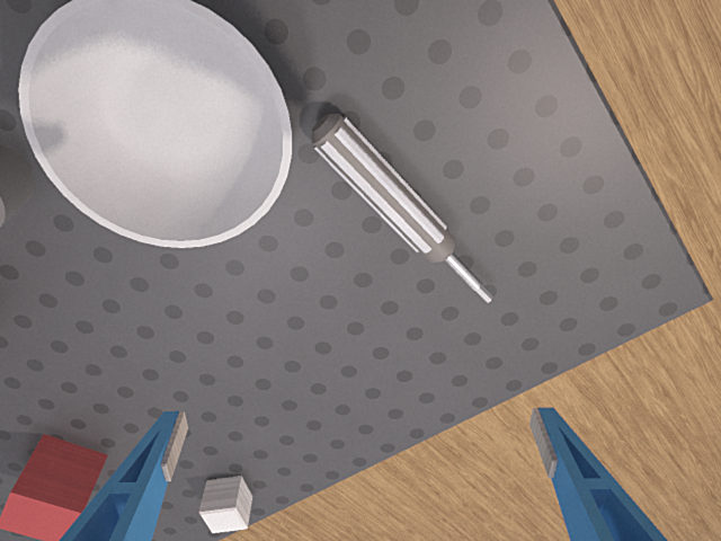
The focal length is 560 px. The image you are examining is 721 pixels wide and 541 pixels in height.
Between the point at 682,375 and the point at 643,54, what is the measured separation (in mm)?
750

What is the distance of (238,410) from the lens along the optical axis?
0.304m

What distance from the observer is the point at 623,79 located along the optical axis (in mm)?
888

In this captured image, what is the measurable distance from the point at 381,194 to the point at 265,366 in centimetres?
12.1

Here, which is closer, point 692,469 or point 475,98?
point 475,98

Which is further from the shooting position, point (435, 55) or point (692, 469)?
point (692, 469)

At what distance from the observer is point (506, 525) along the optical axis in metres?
1.592

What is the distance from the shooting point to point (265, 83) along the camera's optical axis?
183mm

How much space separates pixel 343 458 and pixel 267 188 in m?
0.191

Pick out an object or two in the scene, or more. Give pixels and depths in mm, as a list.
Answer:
- bowl (156,120): 208 mm
- screwdriver (388,194): 214 mm
- block (227,504): 320 mm
- cube (52,489): 294 mm

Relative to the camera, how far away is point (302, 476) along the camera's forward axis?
33.7 cm

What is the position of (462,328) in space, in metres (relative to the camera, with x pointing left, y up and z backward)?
(-0.050, -0.028, -0.272)

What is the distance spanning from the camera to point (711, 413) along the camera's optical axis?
1331mm

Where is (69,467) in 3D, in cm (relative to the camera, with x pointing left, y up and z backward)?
(16.3, -11.0, -30.8)

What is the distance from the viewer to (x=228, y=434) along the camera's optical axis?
0.315m

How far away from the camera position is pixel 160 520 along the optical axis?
363mm

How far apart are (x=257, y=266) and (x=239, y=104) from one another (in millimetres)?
75
